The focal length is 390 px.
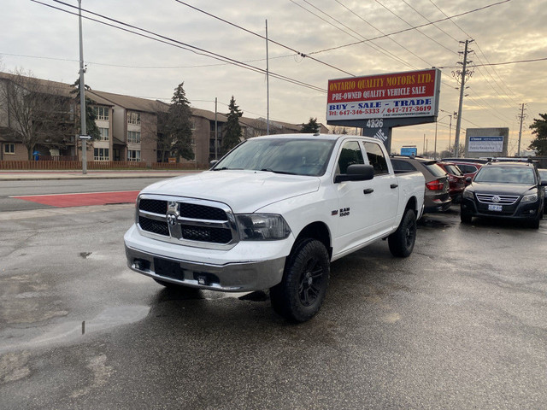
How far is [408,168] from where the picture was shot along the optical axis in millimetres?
10625

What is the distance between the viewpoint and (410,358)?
3.27 m

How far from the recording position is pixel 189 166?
60156 mm

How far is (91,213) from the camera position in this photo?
10398 mm

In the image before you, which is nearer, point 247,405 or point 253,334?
point 247,405

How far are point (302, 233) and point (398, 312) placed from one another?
146cm

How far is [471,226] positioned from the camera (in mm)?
10281

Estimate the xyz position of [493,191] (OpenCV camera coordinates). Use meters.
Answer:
(5.62, -0.34, 10.02)

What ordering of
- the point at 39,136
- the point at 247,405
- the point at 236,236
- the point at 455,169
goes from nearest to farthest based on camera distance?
the point at 247,405
the point at 236,236
the point at 455,169
the point at 39,136

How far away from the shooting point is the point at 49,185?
18.8m

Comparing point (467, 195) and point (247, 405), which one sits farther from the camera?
point (467, 195)

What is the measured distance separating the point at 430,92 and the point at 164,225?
17.7m

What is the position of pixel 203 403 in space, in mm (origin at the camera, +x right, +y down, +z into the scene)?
(-464, 1325, 2617)

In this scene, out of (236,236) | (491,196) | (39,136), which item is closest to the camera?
(236,236)

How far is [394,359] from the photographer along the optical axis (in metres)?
3.25

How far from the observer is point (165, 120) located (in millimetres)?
59406

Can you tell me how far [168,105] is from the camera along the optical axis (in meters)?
60.4

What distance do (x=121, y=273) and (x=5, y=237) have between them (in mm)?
3569

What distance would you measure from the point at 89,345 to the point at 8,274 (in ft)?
8.68

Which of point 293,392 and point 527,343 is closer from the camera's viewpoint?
point 293,392

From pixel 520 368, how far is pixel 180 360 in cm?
272

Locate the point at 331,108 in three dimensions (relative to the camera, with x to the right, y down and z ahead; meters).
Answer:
(3.25, -5.42, 22.12)

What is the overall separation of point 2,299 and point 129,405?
2.71 meters
